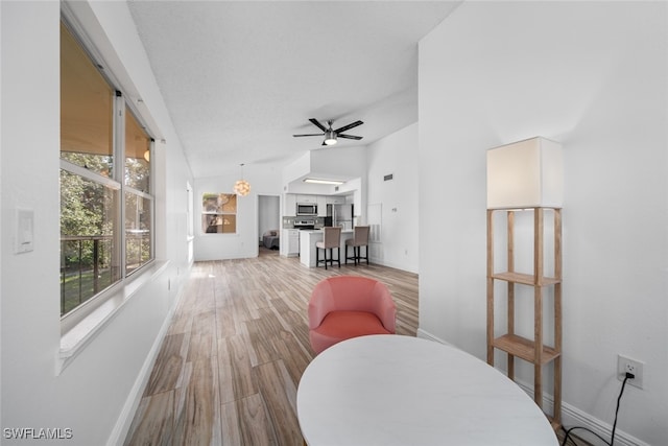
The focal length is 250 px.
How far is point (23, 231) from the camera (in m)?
0.71
